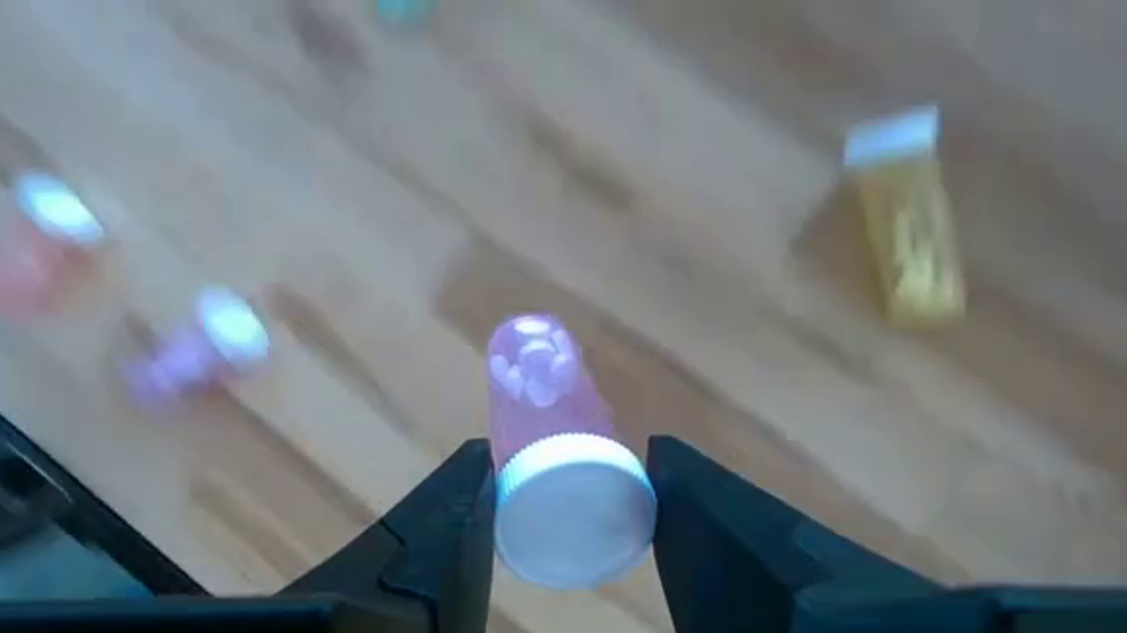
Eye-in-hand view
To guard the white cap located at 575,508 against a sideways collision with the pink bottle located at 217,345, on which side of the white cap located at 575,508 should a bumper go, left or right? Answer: left
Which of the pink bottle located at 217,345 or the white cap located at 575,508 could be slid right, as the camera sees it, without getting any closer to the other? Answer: the white cap
